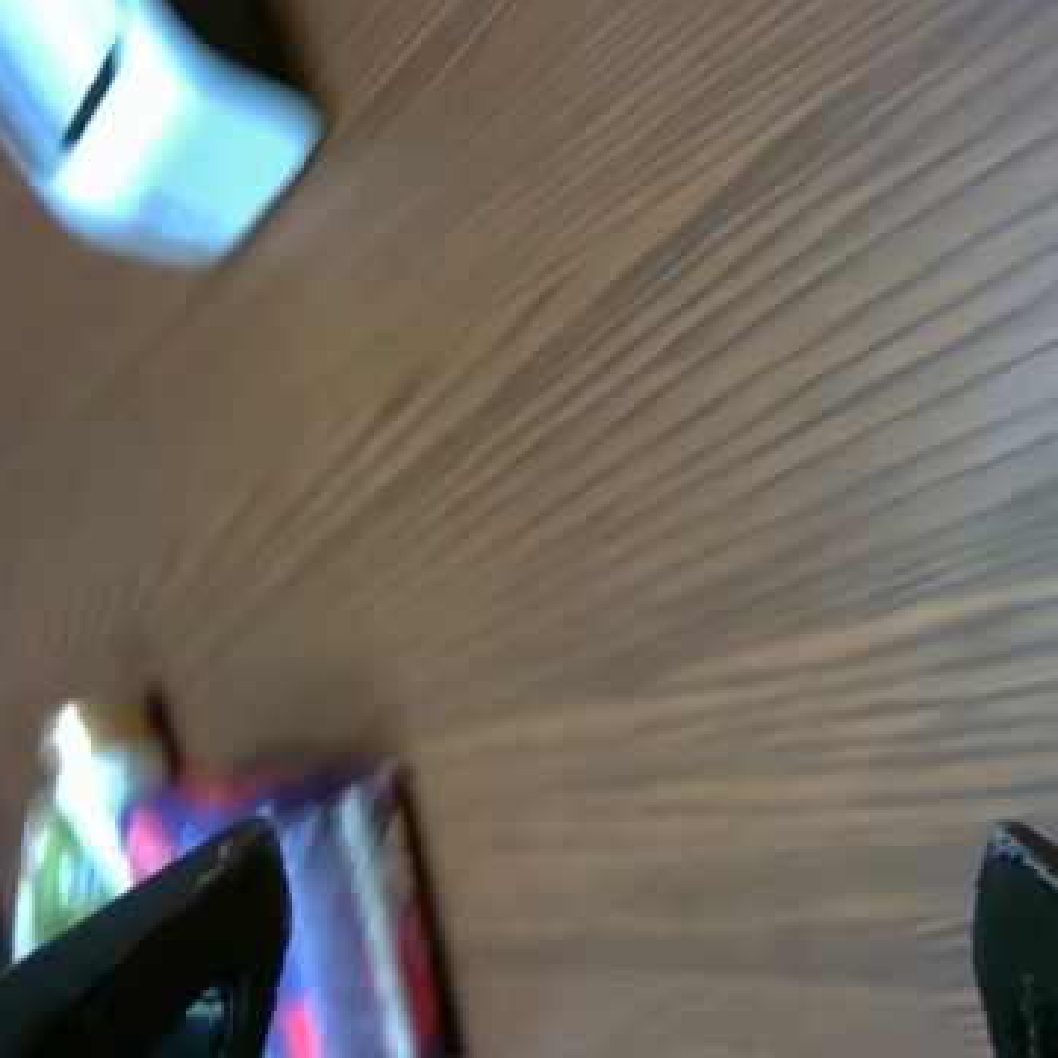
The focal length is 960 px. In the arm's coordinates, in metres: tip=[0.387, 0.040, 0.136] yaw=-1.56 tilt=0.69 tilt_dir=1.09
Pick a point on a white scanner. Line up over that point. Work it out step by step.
White scanner: pixel (151, 116)
Where the gripper would land: (1021, 616)
Gap right in the image ≈ -0.267 m
Gap up in the image ≈ 0.141 m
Image right, in the arm's axes = (cos(yaw), sin(yaw)) = (cos(-1.56), sin(-1.56)) = (0.011, -1.000)
Image up, in the arm's axes = (-sin(yaw), cos(yaw)) = (1.000, 0.011)
Move = gap right · image right + gap up · image up = -0.267 · (0.011, -1.000) + 0.141 · (1.000, 0.011) = (0.138, 0.269) m
Goal = tip + move = (0.387, 0.040) + (0.138, 0.269) = (0.525, 0.309) m
Distance to move = √(0.138² + 0.269²) = 0.302 m
Lined up before the move (within 0.02 m)? 0.302 ≥ 0.02, so no
